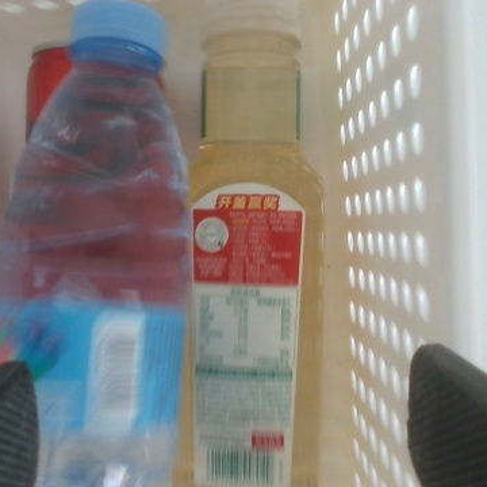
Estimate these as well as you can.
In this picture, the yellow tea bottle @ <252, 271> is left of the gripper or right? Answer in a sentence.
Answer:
Relative to the end effector, the yellow tea bottle @ <252, 271> falls on the right.
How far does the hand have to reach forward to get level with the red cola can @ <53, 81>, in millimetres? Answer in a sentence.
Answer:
Along where the gripper points, the separation between its tips and the red cola can @ <53, 81> is 128 millimetres.
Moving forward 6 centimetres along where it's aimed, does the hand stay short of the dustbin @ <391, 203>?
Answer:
yes
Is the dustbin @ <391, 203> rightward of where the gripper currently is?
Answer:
yes
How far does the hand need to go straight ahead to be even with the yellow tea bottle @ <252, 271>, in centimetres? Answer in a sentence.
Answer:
The yellow tea bottle @ <252, 271> lies ahead of the gripper tips, along the gripper axis, by 10.8 centimetres.
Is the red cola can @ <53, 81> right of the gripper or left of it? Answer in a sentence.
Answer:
The red cola can @ <53, 81> is positioned to the gripper's left.
